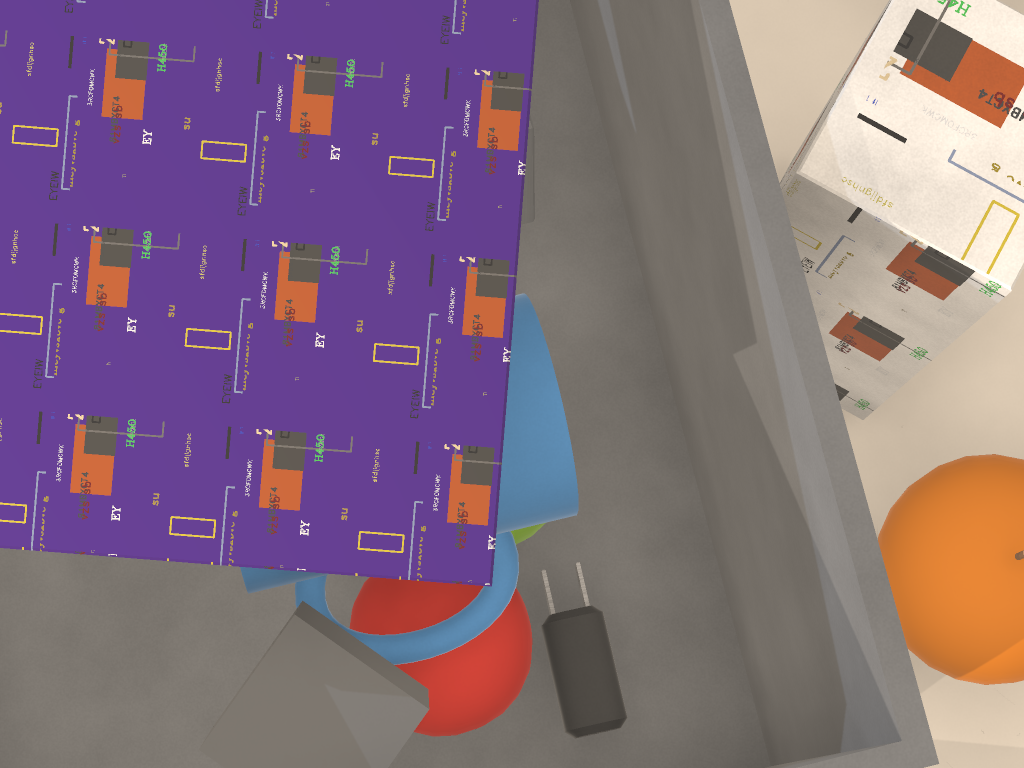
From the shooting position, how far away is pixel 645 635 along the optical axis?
0.86 meters

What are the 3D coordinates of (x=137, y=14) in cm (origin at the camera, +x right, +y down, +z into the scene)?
(-10.4, -10.3, 65.4)

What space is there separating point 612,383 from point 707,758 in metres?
0.14

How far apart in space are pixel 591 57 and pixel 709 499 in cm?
17.3

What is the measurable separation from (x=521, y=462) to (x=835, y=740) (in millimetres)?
129

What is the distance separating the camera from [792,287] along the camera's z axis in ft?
2.17

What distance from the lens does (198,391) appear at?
0.65m

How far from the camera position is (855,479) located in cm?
65.1

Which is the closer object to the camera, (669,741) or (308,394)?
(308,394)

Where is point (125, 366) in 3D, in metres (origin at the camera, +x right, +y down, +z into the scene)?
(-0.107, -0.005, 0.652)

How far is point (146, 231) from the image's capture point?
2.141 feet

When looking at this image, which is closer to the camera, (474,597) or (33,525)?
(33,525)

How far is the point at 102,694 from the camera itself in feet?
2.76

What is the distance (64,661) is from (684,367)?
0.25 m

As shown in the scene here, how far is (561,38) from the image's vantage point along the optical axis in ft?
2.95

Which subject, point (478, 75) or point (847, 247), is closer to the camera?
point (478, 75)

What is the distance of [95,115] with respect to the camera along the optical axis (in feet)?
2.14

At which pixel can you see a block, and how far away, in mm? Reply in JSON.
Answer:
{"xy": [318, 704], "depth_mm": 707}
